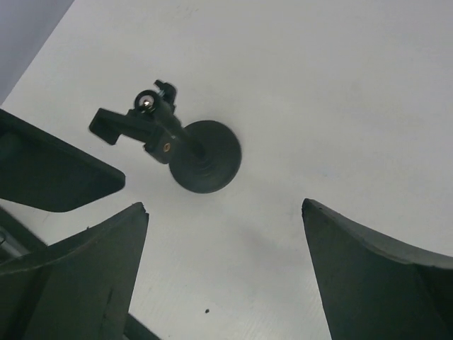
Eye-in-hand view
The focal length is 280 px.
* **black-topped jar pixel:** black-topped jar not visible
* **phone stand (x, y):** [206, 159]
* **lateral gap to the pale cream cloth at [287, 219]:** pale cream cloth not visible
